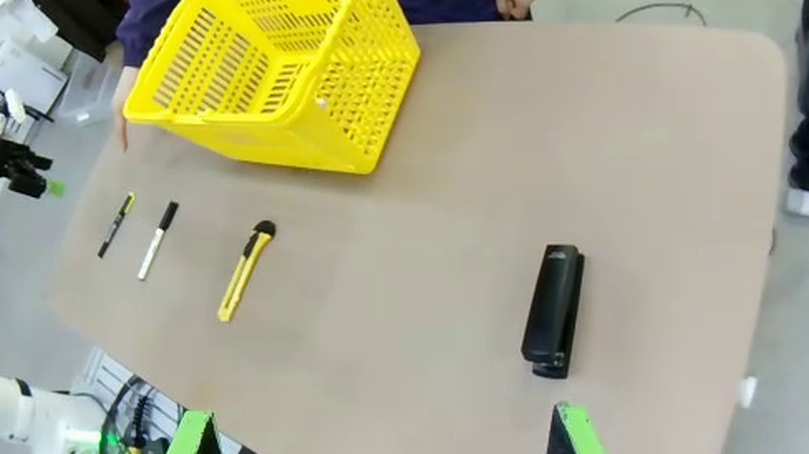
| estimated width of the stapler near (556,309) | 4 centimetres |
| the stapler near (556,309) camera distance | 50 centimetres |
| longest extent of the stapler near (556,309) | 12 centimetres |
